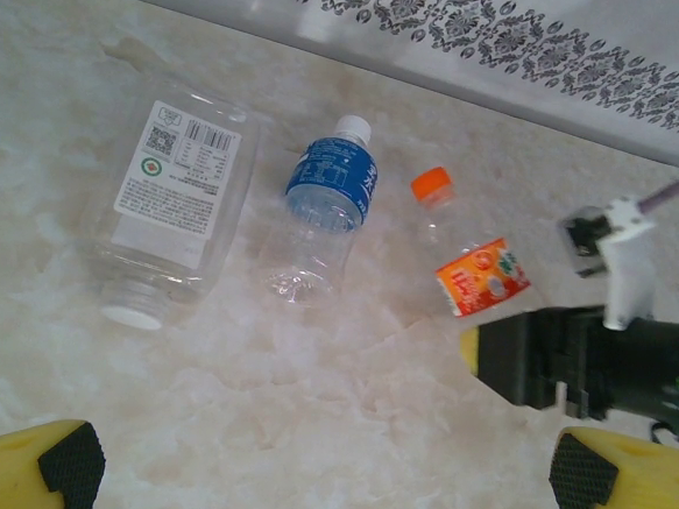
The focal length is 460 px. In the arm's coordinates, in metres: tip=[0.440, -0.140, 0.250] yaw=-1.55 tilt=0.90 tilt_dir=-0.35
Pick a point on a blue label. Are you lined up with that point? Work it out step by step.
Blue label: pixel (336, 164)
Going straight down, the gripper lands at: (171, 449)
Error right in the image ≈ 0.082 m
Error up in the image ≈ 0.194 m
Image right, in the arm's axes = (cos(yaw), sin(yaw)) = (cos(-1.55), sin(-1.55)) = (0.021, -1.000)
Image up, in the arm's axes = (-sin(yaw), cos(yaw)) = (1.000, 0.021)
Move = error right × image right + error up × image up = 0.082 × (0.021, -1.000) + 0.194 × (1.000, 0.021) = (0.196, -0.078) m
Goal = tip + move = (0.440, -0.140) + (0.196, -0.078) = (0.636, -0.218) m
Length of the move = √(0.196² + (-0.078)²) = 0.211 m
Lined up (within 0.02 m)? 0.211 ≥ 0.02, so no
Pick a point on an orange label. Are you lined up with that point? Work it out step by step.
Orange label: pixel (488, 275)
Going straight down, the gripper lands at: (171, 449)
Error right in the image ≈ 0.189 m
Error up in the image ≈ 0.118 m
Image right, in the arm's axes = (cos(yaw), sin(yaw)) = (cos(-1.55), sin(-1.55)) = (0.021, -1.000)
Image up, in the arm's axes = (-sin(yaw), cos(yaw)) = (1.000, 0.021)
Move = error right × image right + error up × image up = 0.189 × (0.021, -1.000) + 0.118 × (1.000, 0.021) = (0.122, -0.187) m
Goal = tip + move = (0.440, -0.140) + (0.122, -0.187) = (0.562, -0.327) m
Length of the move = √(0.122² + (-0.187)²) = 0.223 m
Lined up (within 0.02 m)? 0.223 ≥ 0.02, so no
